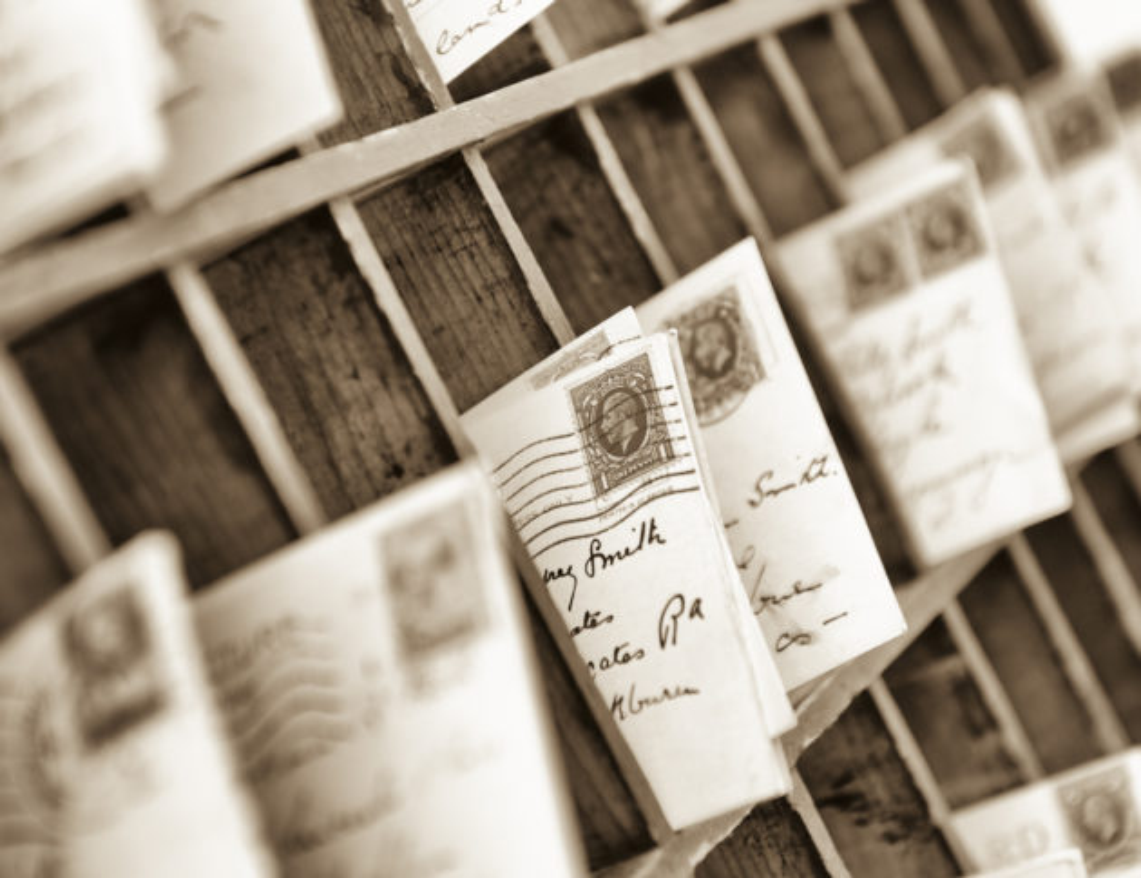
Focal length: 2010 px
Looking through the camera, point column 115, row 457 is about thirty-six centimetres away.
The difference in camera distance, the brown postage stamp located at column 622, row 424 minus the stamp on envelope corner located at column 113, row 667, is seven centimetres.
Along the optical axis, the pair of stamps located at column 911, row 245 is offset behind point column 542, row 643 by eight centimetres.
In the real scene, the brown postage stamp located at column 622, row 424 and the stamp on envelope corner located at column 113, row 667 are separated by twelve centimetres, point to point.
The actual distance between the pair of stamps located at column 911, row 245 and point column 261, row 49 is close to eighteen centimetres.
